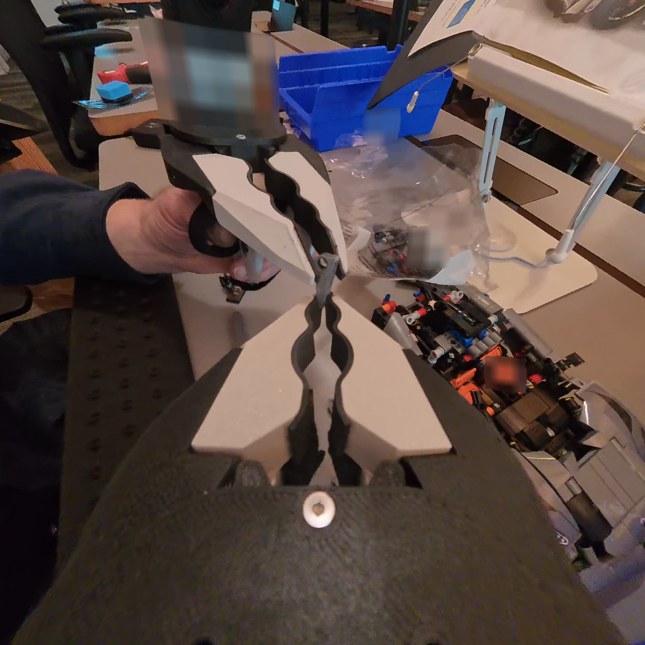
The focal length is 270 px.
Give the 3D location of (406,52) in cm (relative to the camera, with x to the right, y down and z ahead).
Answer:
(13.3, -42.5, 42.6)

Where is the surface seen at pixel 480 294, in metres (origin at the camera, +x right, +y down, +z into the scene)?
(0.154, -0.028, 0.263)

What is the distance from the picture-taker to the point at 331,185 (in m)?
0.460

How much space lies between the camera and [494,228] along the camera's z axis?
37.7cm

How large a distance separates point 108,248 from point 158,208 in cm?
9.4

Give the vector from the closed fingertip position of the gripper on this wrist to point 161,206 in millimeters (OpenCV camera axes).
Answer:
(-119, -70, 46)

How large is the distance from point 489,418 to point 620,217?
45.6cm

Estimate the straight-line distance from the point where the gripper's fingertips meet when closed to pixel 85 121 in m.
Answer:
1.341

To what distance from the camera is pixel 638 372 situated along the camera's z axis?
0.265 metres

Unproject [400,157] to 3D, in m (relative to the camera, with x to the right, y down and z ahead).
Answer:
(0.150, -0.318, 0.521)

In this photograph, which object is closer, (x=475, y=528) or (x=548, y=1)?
(x=475, y=528)

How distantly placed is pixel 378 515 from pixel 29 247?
362 mm

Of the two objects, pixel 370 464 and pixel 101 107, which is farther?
pixel 101 107

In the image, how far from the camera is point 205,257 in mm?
234

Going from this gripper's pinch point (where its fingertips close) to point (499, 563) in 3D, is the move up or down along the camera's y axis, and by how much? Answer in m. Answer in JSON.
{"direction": "down", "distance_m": 0.053}

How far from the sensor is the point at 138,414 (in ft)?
0.721

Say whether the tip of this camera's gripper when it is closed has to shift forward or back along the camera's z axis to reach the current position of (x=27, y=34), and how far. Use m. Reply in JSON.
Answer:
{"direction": "forward", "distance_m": 0.680}

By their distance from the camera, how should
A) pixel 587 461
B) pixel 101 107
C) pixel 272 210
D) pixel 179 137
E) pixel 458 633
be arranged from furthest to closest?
pixel 101 107 → pixel 587 461 → pixel 179 137 → pixel 272 210 → pixel 458 633

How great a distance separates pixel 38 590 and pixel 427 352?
40.2cm

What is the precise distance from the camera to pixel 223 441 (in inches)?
2.55

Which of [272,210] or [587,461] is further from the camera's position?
[587,461]

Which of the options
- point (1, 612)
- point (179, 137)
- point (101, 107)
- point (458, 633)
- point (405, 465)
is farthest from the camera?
point (101, 107)

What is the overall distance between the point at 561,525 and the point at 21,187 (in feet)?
1.608

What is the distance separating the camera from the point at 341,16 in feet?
13.721

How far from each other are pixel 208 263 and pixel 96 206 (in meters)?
0.117

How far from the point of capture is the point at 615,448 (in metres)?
0.184

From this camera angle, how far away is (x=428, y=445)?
64 millimetres
